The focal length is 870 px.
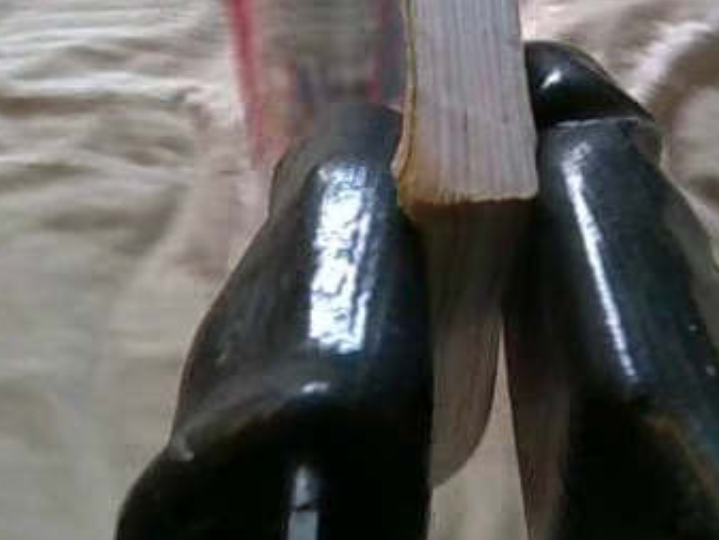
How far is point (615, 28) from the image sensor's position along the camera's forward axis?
0.386 metres

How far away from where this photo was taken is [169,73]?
1.393 ft

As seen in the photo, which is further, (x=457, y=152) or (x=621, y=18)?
(x=621, y=18)

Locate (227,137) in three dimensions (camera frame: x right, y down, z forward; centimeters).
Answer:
(-6.1, -6.1, 39.2)

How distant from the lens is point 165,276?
0.355 m

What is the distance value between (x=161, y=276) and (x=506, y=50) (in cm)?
30.0

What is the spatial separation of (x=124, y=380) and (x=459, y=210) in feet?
0.937

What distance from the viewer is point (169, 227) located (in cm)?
36.9

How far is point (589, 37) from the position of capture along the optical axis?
384mm

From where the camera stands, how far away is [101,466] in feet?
1.023

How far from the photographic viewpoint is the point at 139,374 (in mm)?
330

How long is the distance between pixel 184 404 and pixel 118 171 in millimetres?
335

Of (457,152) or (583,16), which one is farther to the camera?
(583,16)

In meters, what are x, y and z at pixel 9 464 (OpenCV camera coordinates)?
(-0.123, 0.068, 0.318)

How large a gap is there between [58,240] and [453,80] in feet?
1.097

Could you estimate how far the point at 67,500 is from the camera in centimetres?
30.7

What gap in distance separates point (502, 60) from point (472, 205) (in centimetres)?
1.4

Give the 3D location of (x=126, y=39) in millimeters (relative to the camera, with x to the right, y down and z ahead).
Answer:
(-121, -120, 445)

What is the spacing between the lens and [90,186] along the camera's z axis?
388 mm

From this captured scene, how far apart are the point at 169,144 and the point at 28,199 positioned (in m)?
0.065
